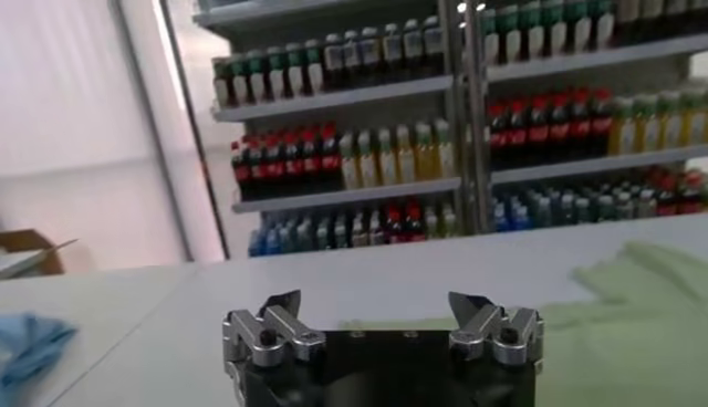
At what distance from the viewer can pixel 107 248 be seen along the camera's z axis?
2.300 meters

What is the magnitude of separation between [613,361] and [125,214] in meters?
2.480

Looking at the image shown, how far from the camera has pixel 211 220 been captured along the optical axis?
216.6 centimetres

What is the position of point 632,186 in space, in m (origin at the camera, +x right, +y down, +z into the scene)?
(1.052, -0.087, 1.368)

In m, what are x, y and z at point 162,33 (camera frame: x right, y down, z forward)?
(-0.988, -0.902, 1.860)

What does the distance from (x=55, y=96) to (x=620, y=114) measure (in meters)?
2.707

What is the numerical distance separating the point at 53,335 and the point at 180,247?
1.783m

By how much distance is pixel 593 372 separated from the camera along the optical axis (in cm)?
34.6

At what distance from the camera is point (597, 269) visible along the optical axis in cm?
50.4

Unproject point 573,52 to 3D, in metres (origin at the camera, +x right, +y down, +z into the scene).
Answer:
(0.741, -0.530, 1.222)

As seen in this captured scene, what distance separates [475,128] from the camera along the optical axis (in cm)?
116.4

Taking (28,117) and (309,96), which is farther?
(28,117)

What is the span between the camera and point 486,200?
1217 millimetres

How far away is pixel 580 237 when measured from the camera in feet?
1.976

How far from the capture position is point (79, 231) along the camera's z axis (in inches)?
89.88

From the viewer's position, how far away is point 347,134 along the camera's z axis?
4.759ft

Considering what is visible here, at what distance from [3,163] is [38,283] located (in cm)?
208.1

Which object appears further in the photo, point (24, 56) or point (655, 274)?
point (24, 56)

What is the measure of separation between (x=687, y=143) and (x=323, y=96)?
126.2 centimetres

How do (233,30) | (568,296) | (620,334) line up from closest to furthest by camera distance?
(620,334) < (568,296) < (233,30)

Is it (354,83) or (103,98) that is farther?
(103,98)

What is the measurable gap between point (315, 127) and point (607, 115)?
1034mm

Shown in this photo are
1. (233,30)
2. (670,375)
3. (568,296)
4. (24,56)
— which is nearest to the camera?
(670,375)
